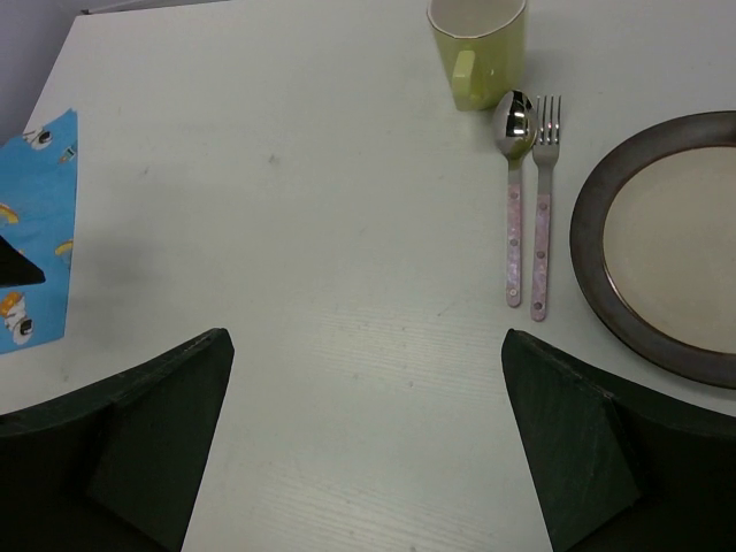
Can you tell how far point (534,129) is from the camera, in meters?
Approx. 0.429 m
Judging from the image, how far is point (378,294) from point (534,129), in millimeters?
Approx. 216 mm
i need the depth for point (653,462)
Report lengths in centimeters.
Approx. 6.9 cm
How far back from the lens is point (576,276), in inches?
Approx. 14.3 in
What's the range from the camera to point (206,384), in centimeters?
Approx. 12.7 cm
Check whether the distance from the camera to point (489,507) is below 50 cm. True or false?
True
